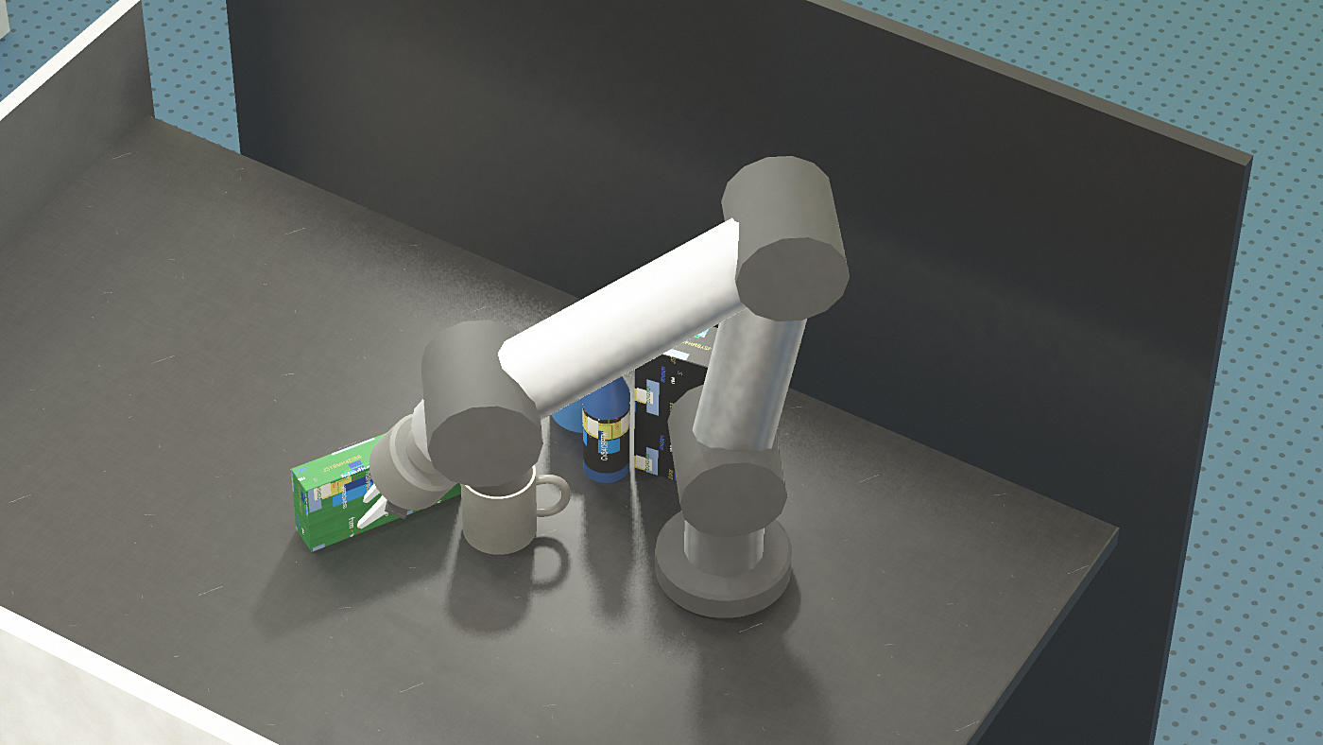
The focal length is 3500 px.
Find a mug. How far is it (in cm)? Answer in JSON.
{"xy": [507, 512], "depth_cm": 368.7}
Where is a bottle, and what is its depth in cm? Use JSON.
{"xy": [607, 432], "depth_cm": 375.3}
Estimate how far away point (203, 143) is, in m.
4.207
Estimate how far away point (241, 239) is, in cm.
408.4
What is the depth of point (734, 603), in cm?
364.8
